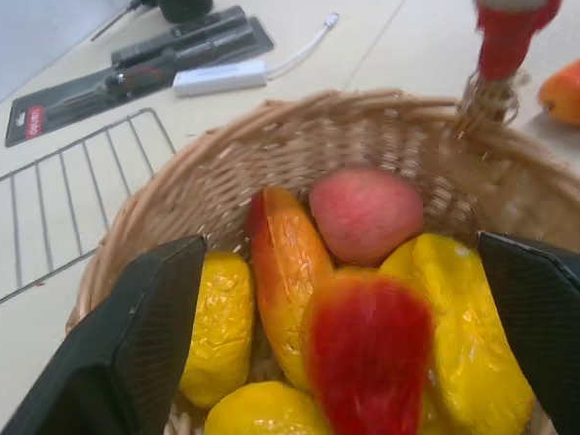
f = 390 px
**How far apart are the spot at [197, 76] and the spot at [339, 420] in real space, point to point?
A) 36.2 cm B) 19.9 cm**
A)

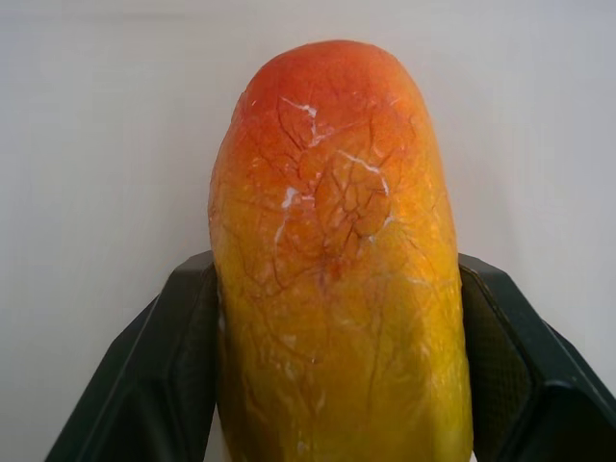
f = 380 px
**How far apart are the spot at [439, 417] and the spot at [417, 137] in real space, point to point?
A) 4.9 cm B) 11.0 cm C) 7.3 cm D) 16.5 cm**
A)

